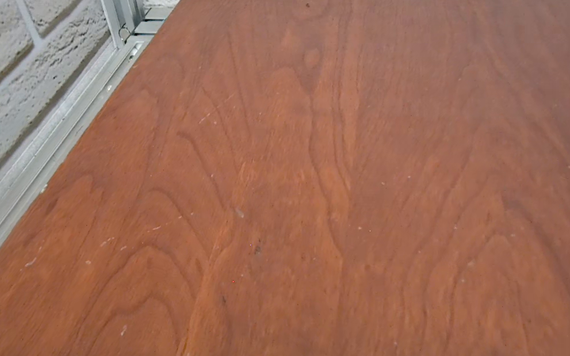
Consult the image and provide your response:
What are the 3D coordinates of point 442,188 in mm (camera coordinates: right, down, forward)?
(83, 7, 230)

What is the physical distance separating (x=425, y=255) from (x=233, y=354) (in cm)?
10.4

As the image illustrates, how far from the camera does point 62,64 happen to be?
340mm

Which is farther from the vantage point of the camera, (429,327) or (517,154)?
(517,154)

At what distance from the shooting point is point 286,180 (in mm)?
235

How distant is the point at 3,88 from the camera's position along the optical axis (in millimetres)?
277

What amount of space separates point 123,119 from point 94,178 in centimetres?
5.9

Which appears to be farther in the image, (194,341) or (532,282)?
(532,282)

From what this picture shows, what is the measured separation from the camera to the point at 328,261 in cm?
19.5

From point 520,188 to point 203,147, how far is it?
0.181 metres

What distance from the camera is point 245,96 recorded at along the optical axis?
29.6 centimetres

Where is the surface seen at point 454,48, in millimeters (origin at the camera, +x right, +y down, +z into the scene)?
(122, -87, 332)

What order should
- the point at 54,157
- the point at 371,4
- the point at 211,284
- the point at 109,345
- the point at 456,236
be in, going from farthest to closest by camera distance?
the point at 371,4, the point at 54,157, the point at 456,236, the point at 211,284, the point at 109,345

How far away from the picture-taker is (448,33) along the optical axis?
347mm

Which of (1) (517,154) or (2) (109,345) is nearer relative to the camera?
(2) (109,345)

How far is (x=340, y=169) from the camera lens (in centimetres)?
24.1

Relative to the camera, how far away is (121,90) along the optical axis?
31.4 centimetres

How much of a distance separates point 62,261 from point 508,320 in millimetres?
218

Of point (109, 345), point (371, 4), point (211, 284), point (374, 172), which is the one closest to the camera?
point (109, 345)

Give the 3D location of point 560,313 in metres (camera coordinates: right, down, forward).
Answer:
(0.114, 0.055, 0.180)

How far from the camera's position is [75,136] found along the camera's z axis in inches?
12.25

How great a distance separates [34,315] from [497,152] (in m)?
0.268

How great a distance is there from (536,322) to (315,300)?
0.296 feet
